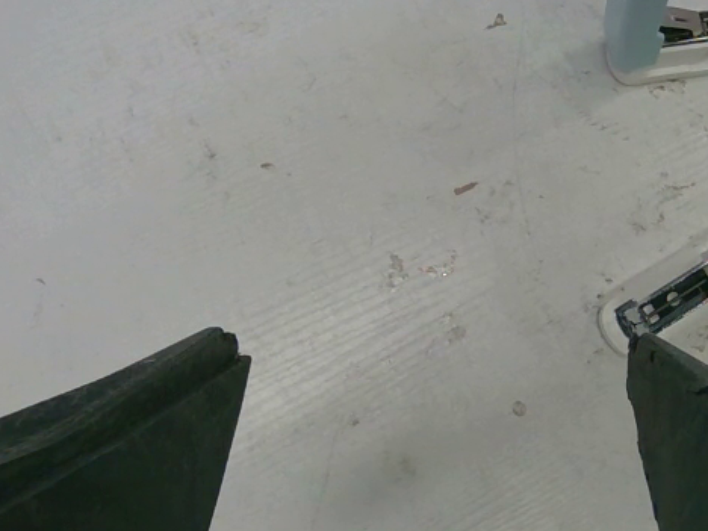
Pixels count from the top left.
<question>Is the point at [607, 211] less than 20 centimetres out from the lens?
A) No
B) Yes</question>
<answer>A) No</answer>
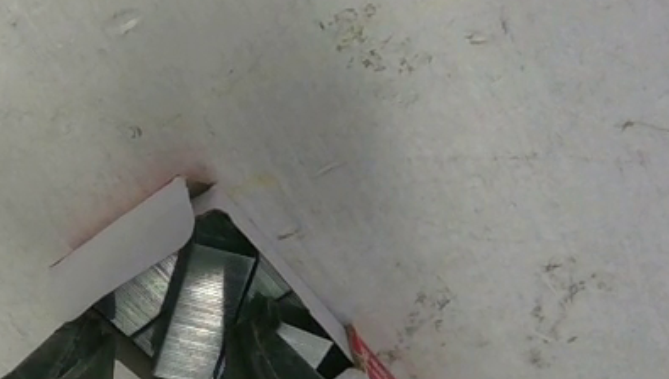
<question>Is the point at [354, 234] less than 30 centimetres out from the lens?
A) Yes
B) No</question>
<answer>A) Yes</answer>
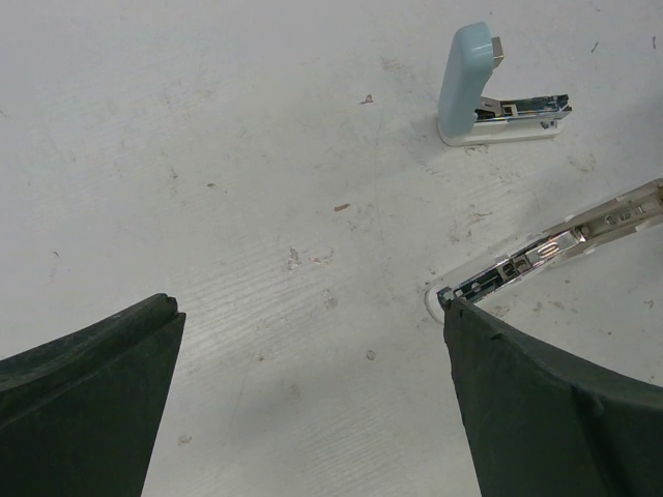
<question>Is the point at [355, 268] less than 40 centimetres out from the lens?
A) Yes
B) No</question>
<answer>A) Yes</answer>
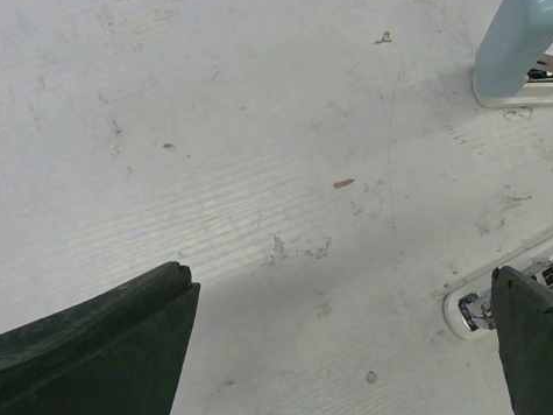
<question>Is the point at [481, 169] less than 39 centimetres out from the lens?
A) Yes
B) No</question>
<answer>A) Yes</answer>
